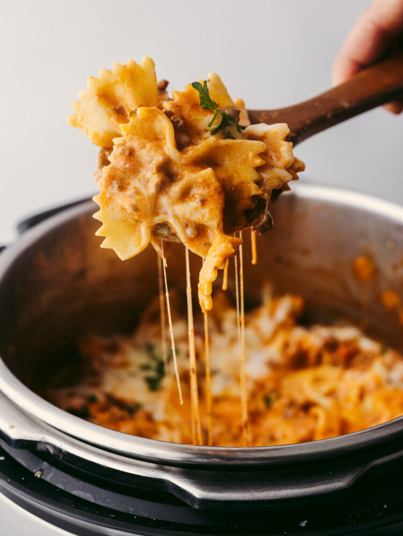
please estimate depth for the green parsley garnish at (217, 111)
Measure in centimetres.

33.2 centimetres

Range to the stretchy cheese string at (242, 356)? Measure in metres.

0.400 metres

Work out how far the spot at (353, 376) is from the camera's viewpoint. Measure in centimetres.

45.8 centimetres

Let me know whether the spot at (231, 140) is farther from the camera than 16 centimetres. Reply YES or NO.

YES

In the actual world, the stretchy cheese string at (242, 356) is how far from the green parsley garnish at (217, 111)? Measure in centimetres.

12.0 centimetres

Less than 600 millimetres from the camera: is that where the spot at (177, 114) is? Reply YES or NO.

YES

